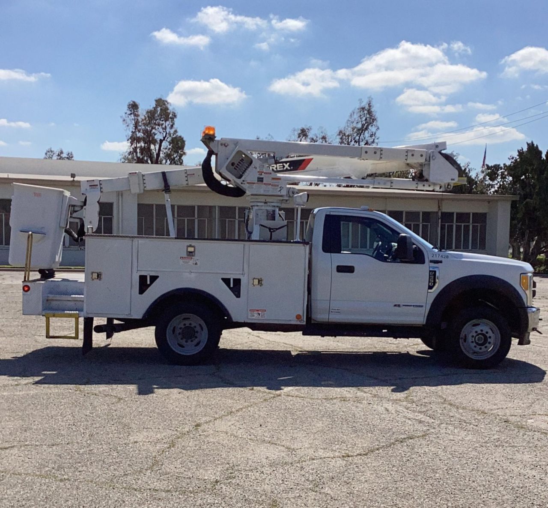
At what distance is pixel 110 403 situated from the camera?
6.26 meters

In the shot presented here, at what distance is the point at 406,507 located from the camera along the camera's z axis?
13.0 feet

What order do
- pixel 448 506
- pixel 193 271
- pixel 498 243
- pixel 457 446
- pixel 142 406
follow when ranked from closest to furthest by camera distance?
pixel 448 506, pixel 457 446, pixel 142 406, pixel 193 271, pixel 498 243

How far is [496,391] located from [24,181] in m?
28.0

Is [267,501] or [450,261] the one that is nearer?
[267,501]

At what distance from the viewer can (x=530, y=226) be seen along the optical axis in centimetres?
3825

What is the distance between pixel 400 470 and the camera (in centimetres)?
459

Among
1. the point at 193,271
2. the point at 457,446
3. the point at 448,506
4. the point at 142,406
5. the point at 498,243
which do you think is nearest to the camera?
the point at 448,506

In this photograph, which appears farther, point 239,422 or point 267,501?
point 239,422

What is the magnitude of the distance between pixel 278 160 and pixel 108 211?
23902 mm

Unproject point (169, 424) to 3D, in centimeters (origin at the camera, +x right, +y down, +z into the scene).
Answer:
(-99, 161, 561)

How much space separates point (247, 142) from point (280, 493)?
6.10 meters

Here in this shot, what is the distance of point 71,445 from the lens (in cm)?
496

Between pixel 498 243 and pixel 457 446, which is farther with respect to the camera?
pixel 498 243

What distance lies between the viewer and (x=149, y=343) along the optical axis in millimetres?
9930

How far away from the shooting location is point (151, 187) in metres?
9.88

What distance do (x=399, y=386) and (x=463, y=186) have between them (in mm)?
42464

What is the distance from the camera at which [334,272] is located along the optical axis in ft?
27.1

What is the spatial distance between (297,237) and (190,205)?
2467cm

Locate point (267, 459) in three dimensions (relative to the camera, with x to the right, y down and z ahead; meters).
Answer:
(-0.05, 1.66, 4.79)

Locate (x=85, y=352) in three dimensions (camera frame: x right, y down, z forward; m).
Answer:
(-2.65, 1.38, 8.32)

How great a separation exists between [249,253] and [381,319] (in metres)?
2.07

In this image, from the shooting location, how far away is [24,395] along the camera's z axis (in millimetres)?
6539
